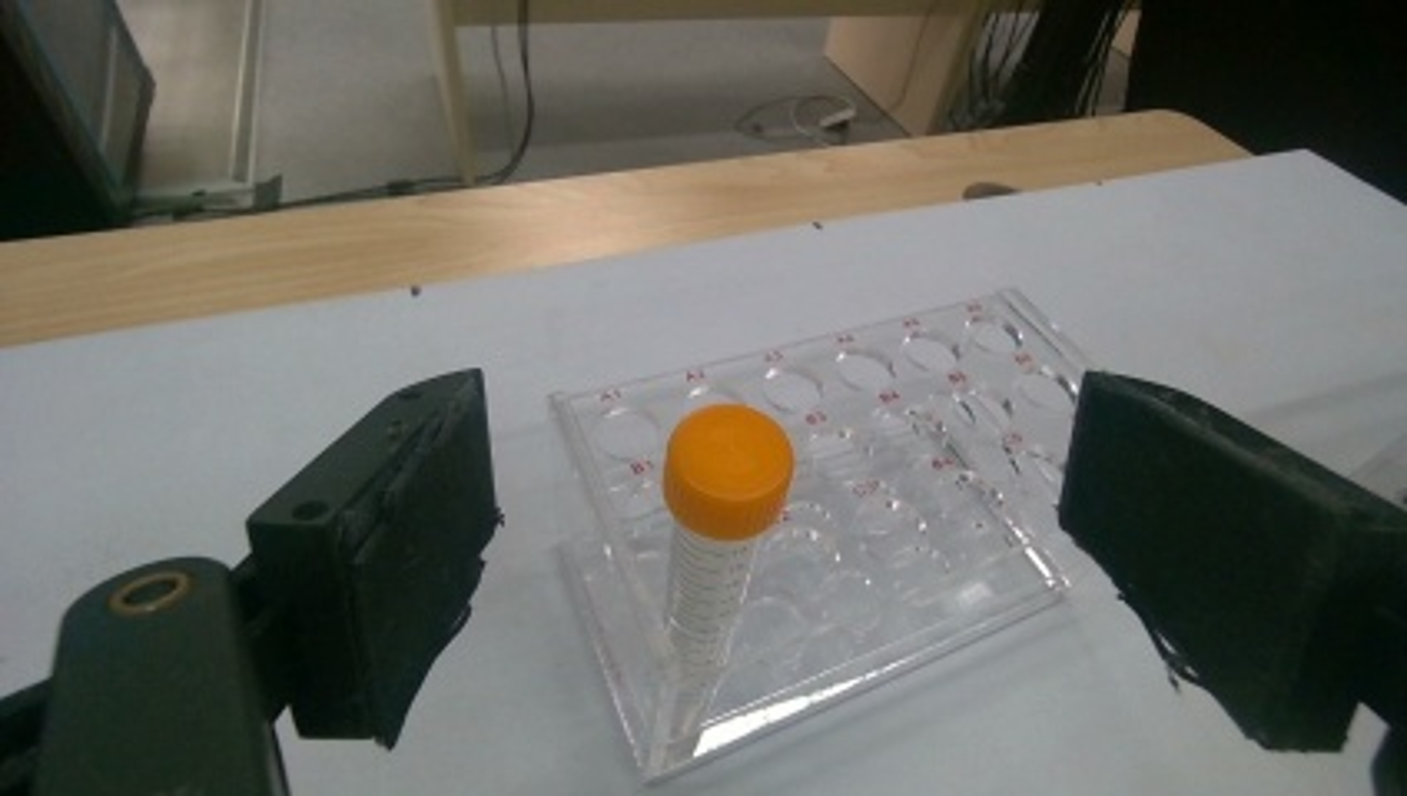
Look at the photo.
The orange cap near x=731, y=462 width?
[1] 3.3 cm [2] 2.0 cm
2
